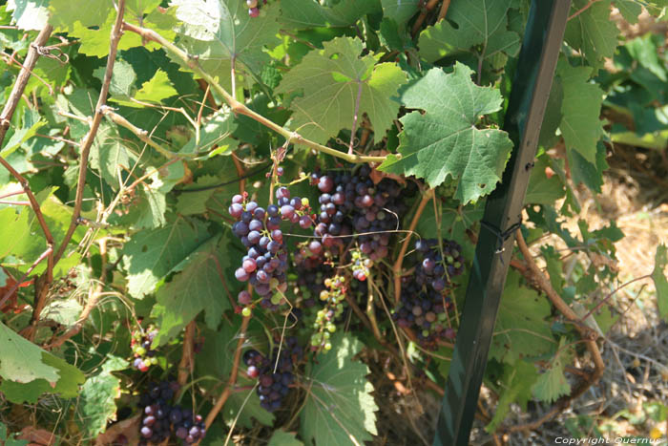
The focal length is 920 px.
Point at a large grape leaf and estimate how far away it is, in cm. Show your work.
Pixel: (450, 134)
Endpoints: (431, 69), (469, 201)
Size in pixels = √((469 - 431)² + (201 - 69)²) = 137 px
True size ≈ 15.5 cm
Depth = focal length × true size / size in pixels = 920 × 15.5 / 137 = 104.1 cm
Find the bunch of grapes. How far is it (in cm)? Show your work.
Pixel: (261, 248)
Endpoints: (256, 202), (266, 307)
Size in pixels = √((266 - 256)² + (307 - 202)²) = 105 px
True size ≈ 12.4 cm
Depth = focal length × true size / size in pixels = 920 × 12.4 / 105 = 108.6 cm
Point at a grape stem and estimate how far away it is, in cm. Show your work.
Pixel: (240, 105)
Endpoints: (123, 25), (383, 160)
Size in pixels = √((383 - 123)² + (160 - 25)²) = 293 px
True size ≈ 33.2 cm
Depth = focal length × true size / size in pixels = 920 × 33.2 / 293 = 104.2 cm
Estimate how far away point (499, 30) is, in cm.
112.8
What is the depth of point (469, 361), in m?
1.17
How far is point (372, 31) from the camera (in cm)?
119.8
